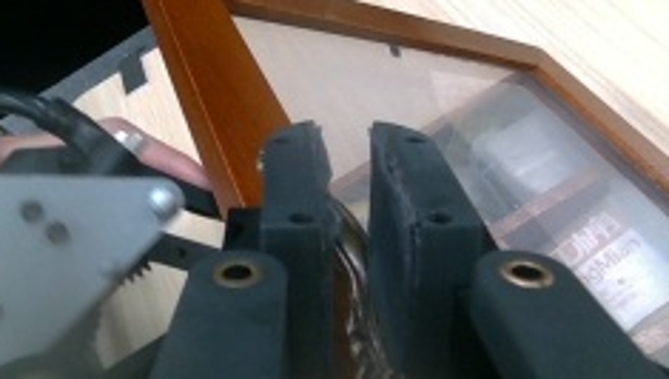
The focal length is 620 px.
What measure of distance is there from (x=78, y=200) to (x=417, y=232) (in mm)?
85

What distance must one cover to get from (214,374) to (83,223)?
87 millimetres

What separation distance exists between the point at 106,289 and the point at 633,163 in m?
0.228

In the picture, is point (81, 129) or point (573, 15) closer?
point (81, 129)

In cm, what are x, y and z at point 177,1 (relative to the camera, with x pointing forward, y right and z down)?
(20.0, -5.3, -6.3)

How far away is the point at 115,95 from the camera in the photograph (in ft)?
1.695

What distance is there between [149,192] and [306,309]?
6.7 cm

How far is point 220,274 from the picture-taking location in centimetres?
7.4

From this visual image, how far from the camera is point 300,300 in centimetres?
8.3

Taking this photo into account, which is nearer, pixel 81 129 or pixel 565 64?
pixel 81 129

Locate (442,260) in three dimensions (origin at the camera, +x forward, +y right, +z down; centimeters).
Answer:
(8.1, 1.4, 0.9)

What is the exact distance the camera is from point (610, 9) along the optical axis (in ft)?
1.204

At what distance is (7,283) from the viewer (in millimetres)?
130

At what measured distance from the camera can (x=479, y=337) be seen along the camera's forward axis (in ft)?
0.236

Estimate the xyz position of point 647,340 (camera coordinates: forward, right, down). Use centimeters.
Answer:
(23.2, 11.0, 5.3)

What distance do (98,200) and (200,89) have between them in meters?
0.050

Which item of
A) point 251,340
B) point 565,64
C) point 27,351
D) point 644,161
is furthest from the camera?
point 565,64

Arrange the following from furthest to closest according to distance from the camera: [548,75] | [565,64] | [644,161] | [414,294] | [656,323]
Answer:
[565,64]
[548,75]
[644,161]
[656,323]
[414,294]

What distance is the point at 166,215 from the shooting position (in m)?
0.139

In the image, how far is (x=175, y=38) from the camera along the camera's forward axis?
0.183 metres

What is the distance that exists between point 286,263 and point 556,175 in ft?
0.718

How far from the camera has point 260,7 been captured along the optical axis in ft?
0.740

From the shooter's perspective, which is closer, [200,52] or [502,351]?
[502,351]
